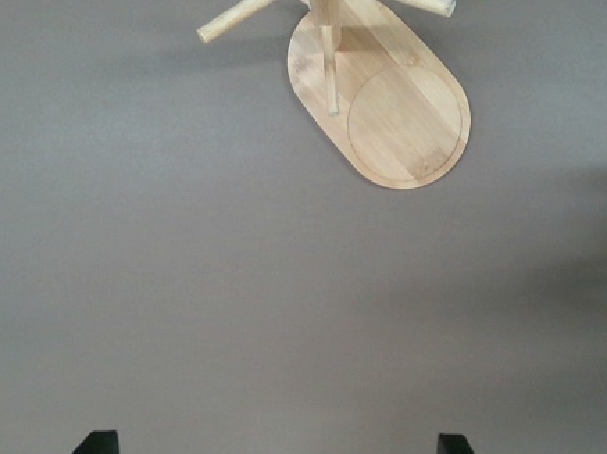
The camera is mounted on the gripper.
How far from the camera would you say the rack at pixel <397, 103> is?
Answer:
22.4 inches
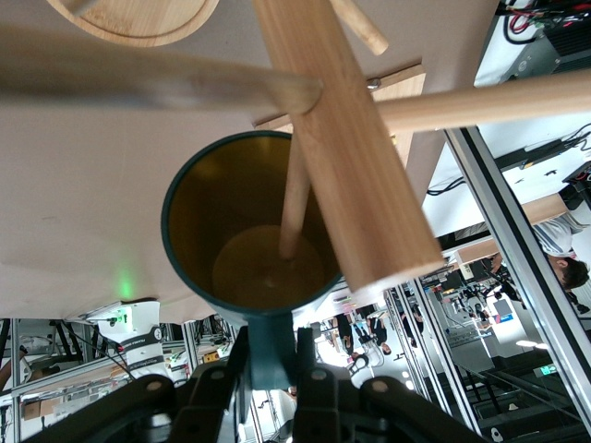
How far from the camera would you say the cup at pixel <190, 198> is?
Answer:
6.1 inches
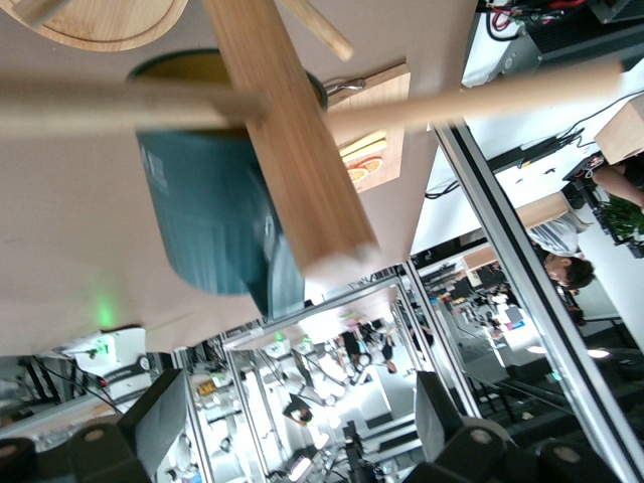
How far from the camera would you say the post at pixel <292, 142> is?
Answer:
4.4 inches
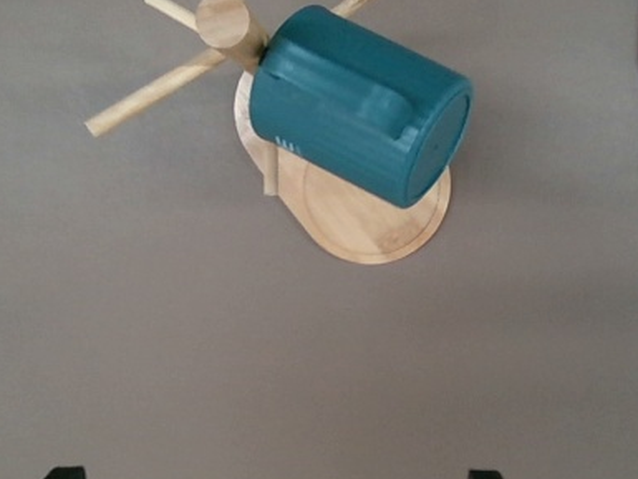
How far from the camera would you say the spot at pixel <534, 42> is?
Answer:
21.9 inches
